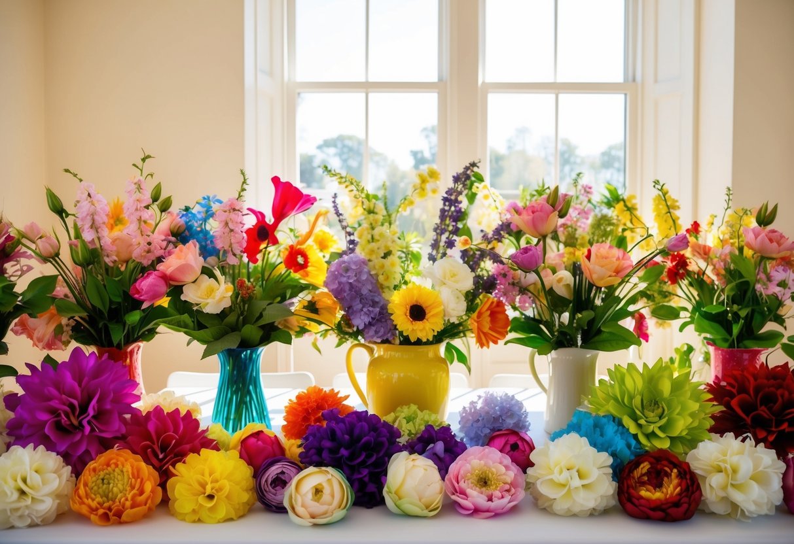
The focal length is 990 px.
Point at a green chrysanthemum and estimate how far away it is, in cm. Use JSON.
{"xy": [656, 406], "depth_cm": 136.3}
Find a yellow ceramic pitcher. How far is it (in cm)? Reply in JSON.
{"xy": [402, 378], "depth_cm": 159.7}
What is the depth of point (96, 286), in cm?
152.3
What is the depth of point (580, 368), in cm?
164.9
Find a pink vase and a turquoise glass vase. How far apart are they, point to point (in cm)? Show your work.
Pink vase: pixel (733, 358), depth: about 178.3 cm
Turquoise glass vase: pixel (239, 390), depth: about 159.1 cm
Difference across the image: about 86.1 cm
Depth difference = 178.3 - 159.1 = 19.2 cm
Distance = sqrt(difference across the image^2 + depth difference^2) = sqrt(86.1^2 + 19.2^2) = 88.2 cm
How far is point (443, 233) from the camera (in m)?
1.622
